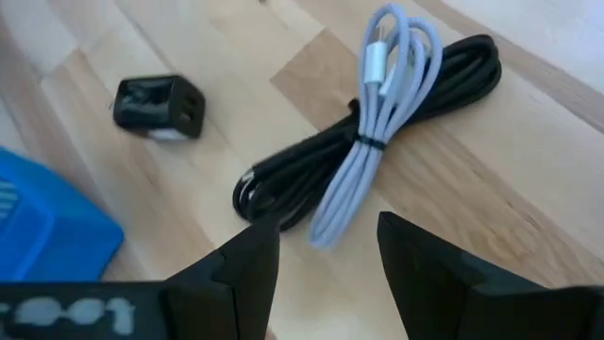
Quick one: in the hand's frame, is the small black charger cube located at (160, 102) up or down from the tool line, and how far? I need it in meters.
Up: 0.034 meters
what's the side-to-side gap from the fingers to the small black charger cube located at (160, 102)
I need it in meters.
Left: 0.090 meters
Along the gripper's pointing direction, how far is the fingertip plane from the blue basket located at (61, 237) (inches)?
1.0 inches
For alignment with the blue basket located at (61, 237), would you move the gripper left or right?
Left
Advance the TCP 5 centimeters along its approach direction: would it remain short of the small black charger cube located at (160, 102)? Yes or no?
Yes
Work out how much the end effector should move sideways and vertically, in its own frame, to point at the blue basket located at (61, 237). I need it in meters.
Left: 0.124 meters and down: 0.021 meters
